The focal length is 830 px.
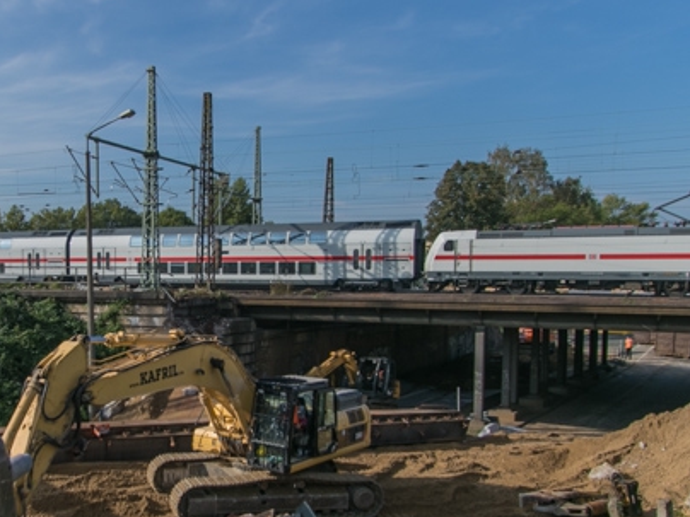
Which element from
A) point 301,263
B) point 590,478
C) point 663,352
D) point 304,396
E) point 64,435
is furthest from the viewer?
point 663,352

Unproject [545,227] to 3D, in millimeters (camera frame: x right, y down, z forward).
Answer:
(8751, -1268, 40689)

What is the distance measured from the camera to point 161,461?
15203mm

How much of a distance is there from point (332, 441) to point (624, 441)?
384 inches

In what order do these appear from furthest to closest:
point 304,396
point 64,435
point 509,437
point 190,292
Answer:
point 190,292 → point 509,437 → point 304,396 → point 64,435

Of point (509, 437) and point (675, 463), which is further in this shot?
point (509, 437)

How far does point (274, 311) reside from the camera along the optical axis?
1318 inches

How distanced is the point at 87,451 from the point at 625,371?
135 ft

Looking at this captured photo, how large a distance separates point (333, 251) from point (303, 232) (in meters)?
1.78

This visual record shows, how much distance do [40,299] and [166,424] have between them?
15457 millimetres

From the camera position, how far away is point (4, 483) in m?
5.58

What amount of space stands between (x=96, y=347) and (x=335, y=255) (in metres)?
25.3

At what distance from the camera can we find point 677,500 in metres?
16.2

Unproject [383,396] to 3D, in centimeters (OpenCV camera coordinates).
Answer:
(102, 415, 2521)

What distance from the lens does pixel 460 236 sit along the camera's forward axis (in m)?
39.2

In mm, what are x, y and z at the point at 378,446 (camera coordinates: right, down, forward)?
(778, 4958, 22105)

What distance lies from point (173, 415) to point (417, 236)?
1604cm

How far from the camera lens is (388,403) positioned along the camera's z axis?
3216 centimetres

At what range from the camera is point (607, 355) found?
2209 inches

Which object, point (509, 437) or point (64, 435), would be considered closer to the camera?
point (64, 435)

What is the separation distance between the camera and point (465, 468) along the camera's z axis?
19230 mm

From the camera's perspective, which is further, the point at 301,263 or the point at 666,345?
the point at 666,345

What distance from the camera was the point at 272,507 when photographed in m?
14.3
